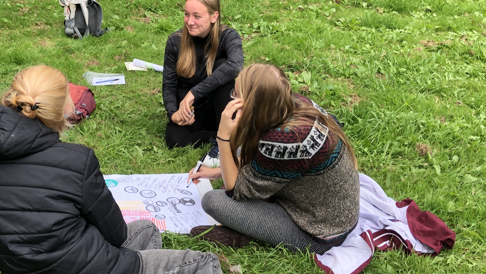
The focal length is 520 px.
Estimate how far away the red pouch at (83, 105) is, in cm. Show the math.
Opposite edges: (72, 82), (72, 123)
Real size: about 37.5 cm
Size in the image = 123 - 82 = 41 px
Depth = focal length * real size / size in the image = 520 * 37.5 / 41 = 475.6 cm
